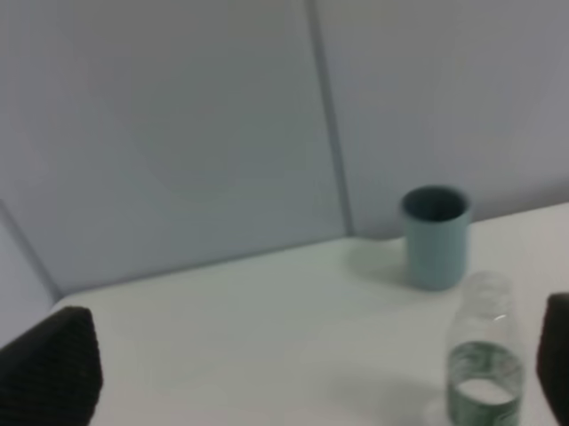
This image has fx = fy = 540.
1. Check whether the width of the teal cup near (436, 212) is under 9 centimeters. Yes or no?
Yes
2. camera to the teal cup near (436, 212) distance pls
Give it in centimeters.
~60.7 centimeters
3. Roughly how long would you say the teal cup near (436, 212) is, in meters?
~0.116 meters
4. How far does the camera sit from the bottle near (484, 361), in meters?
~0.377 meters
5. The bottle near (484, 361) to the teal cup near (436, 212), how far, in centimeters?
~25.4 centimeters
